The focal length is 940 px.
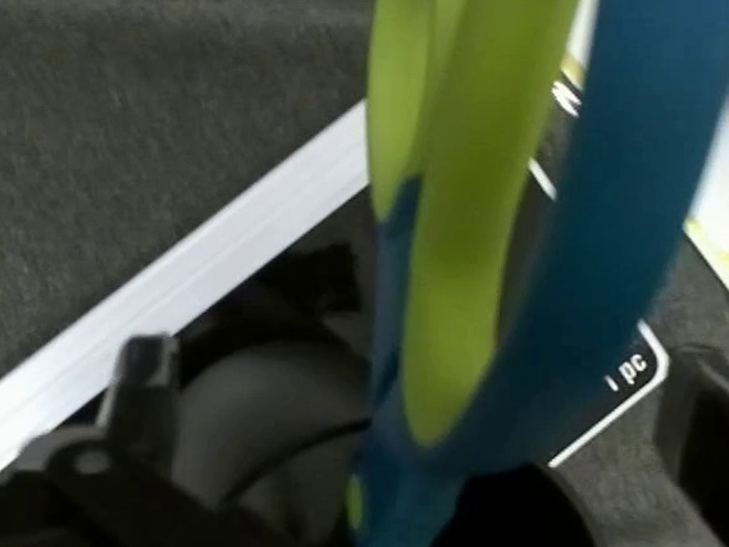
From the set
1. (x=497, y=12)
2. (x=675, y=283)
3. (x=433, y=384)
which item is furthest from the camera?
(x=675, y=283)

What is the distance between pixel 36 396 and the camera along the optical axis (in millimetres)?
253

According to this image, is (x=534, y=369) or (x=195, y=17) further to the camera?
(x=195, y=17)

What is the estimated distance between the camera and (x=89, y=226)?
260mm

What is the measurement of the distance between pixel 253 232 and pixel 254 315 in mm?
24

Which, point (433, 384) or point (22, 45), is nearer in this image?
point (433, 384)

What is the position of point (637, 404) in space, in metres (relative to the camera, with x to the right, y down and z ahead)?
(0.086, 0.042, 0.313)

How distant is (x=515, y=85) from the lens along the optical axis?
0.103 meters

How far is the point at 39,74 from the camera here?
0.827 ft

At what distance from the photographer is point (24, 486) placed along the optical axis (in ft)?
0.372

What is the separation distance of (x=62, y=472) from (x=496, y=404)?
5.2 cm

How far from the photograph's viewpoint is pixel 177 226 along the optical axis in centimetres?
26.6

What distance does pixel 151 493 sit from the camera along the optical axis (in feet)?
0.349

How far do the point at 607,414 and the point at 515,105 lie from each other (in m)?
0.221

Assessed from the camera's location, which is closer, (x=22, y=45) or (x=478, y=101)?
(x=478, y=101)

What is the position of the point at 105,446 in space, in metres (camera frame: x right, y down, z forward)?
(-0.033, 0.022, 0.116)

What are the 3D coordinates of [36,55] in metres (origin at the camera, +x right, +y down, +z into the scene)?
(-0.090, -0.060, 0.252)

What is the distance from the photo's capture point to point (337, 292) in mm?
272

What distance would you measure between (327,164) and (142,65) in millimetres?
59

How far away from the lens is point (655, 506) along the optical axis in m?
0.319

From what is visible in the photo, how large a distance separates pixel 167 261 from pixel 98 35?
0.217ft

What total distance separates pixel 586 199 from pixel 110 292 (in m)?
0.205

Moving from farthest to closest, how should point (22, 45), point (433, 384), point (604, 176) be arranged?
point (22, 45), point (433, 384), point (604, 176)
